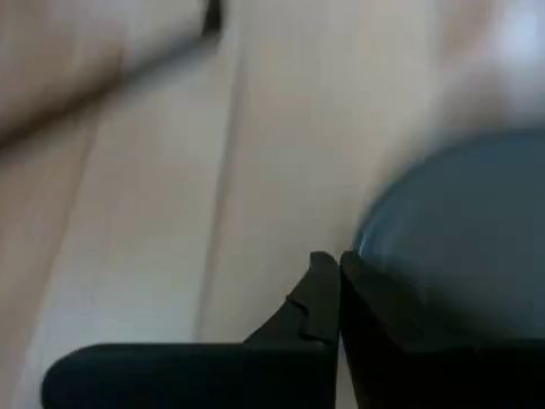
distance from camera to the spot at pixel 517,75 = 0.14 metres
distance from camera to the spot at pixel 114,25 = 0.13 metres
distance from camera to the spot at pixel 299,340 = 0.06 metres
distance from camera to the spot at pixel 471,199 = 0.11 metres
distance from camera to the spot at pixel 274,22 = 0.14 metres
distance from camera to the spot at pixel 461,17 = 0.15 metres
